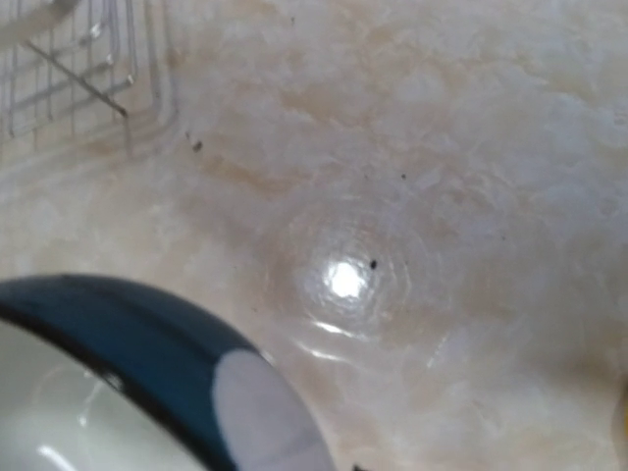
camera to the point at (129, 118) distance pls That's 29.1 cm.
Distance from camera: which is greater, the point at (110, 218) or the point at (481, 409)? The point at (110, 218) lies farther out.
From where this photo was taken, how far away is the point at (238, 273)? 25.2 cm or so.
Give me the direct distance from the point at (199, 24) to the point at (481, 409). My estimate is 27.5 cm.
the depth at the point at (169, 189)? Looks like 27.2 cm.
